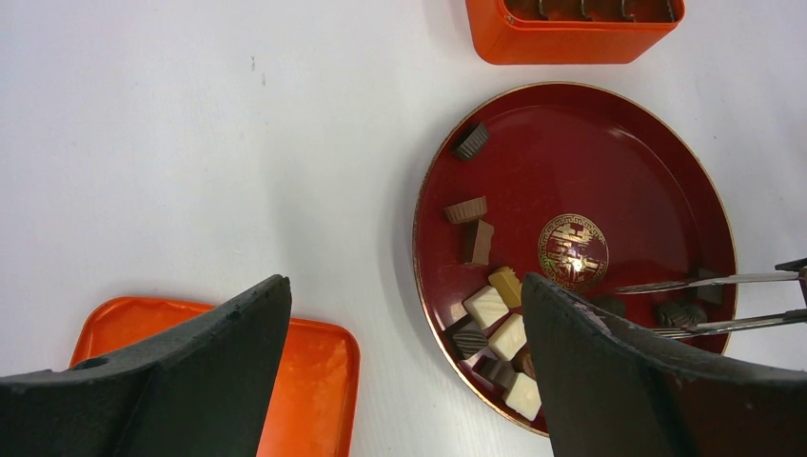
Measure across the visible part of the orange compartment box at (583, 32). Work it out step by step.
Real size ≈ 17.8 cm
Edge pixels: (471, 32), (668, 32)
Size in pixels = 668 − 471 = 197 px
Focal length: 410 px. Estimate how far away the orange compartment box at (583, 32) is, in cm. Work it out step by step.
Distance from the camera = focal length × real size ÷ size in pixels = 410 × 17.8 ÷ 197 = 37.0 cm
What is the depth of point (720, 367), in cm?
6.6
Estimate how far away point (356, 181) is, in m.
0.334
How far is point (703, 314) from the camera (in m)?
0.360
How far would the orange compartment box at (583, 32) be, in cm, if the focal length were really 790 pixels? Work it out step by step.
Distance from the camera = focal length × real size ÷ size in pixels = 790 × 17.8 ÷ 197 = 71.4 cm
